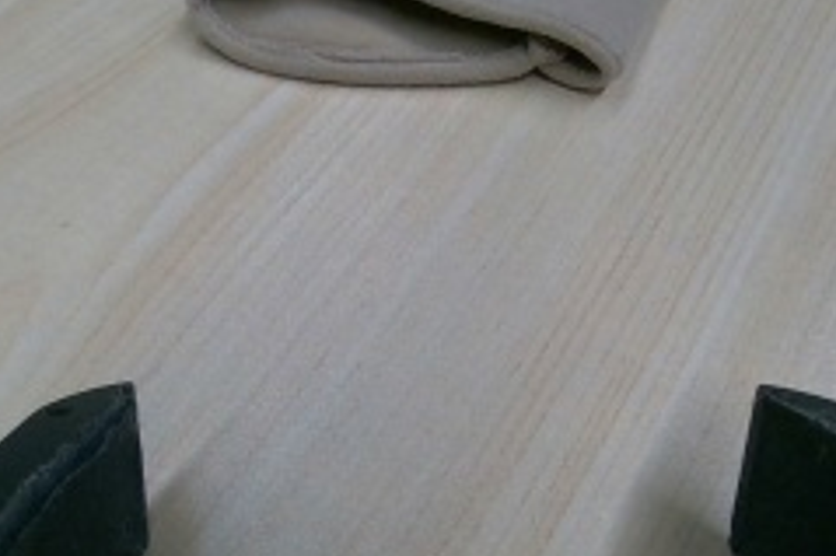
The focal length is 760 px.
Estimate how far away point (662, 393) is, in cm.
11.5
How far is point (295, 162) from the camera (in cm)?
13.6
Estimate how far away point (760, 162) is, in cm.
13.6
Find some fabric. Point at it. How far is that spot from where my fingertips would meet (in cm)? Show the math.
Where the fingertips would meet: pixel (439, 432), depth ≈ 11.4 cm
Fabric: pixel (407, 22), depth ≈ 15.2 cm
Ahead = object depth - fingertip depth = 15.2 - 11.4 = 3.8 cm
Right of the fingertips ≈ -0.3 cm
Down from the fingertips ≈ -8.0 cm
Straight-line distance = sqrt(ahead^2 + right^2 + down^2) = sqrt(3.8^2 + (-0.3)^2 + (-8.0)^2) = 8.9 cm
